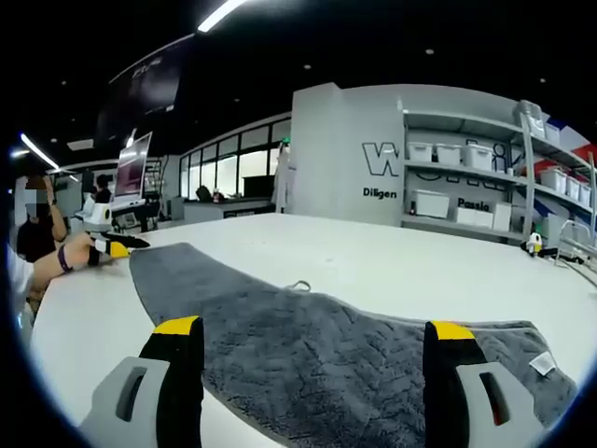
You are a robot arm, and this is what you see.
- more distant of the spot at column 312, row 369 / the spot at column 315, row 252: the spot at column 315, row 252
- viewer distance to the spot at column 431, row 220: 175.3 cm
- more distant of the spot at column 166, row 257 / the spot at column 239, row 160: the spot at column 239, row 160
- far object the spot at column 150, row 298 vs the spot at column 370, row 108: the spot at column 370, row 108
